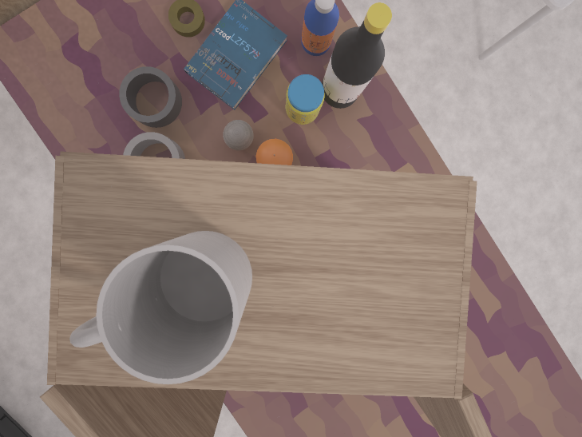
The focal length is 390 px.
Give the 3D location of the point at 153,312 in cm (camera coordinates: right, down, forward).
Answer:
(-9.7, 6.6, 27.6)

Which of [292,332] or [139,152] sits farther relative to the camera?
[139,152]

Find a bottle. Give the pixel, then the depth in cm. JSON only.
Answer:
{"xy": [319, 23], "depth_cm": 63.6}

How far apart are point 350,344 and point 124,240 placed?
200 mm

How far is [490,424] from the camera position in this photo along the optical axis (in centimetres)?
79.9

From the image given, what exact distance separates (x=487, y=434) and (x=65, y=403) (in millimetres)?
347

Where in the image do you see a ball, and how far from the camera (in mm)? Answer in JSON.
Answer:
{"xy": [238, 135], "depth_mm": 704}

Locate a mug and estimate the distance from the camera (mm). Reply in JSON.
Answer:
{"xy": [172, 307], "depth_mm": 308}

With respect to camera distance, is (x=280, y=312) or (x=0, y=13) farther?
(x=0, y=13)

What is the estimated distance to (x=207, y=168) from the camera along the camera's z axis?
12.18 inches

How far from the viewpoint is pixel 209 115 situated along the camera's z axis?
29.77 inches

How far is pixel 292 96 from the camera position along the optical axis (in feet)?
2.134

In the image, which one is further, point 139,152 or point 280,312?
point 139,152

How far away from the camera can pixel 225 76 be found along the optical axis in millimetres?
733

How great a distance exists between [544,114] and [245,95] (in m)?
1.486

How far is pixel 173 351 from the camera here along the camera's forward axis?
0.246 meters

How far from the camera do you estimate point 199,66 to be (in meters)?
0.730

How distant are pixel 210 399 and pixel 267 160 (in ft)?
1.301

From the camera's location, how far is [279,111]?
0.760m

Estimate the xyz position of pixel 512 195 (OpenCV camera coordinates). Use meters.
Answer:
(0.951, -0.100, 1.654)
